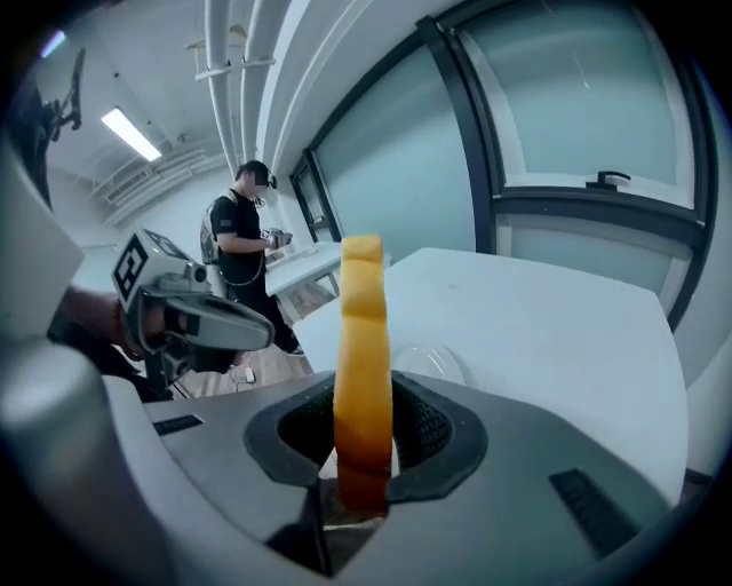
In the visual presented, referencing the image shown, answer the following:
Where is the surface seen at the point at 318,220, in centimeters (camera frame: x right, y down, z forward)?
(-72.9, -103.4, 240.0)

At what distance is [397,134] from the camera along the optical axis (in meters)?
0.790

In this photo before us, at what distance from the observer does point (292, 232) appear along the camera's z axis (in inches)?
101.19

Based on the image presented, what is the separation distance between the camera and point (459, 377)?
0.208m

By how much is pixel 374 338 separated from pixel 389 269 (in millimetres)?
529

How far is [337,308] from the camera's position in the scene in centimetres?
46.8

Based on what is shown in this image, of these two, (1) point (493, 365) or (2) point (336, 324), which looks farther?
(2) point (336, 324)

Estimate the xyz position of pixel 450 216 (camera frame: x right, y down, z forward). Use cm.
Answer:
(44.6, -39.9, 84.6)

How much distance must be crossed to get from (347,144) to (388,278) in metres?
1.298

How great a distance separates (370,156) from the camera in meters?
1.040

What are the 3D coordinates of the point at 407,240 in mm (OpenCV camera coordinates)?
(288, -357, 1206)

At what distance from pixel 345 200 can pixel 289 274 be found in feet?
3.373

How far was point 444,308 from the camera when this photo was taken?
34.7cm

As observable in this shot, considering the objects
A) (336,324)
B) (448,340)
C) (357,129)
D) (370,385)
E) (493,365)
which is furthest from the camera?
(357,129)

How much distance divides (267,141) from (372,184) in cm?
135.0

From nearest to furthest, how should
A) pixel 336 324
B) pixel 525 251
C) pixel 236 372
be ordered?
pixel 336 324 → pixel 525 251 → pixel 236 372

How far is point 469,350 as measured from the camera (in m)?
0.242

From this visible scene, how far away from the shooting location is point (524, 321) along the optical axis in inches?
9.64

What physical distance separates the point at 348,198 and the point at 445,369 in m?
1.658

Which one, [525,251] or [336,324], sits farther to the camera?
[525,251]

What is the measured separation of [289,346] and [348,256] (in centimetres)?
157.1

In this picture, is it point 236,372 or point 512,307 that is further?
point 236,372

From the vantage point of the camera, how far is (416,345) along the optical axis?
284 millimetres
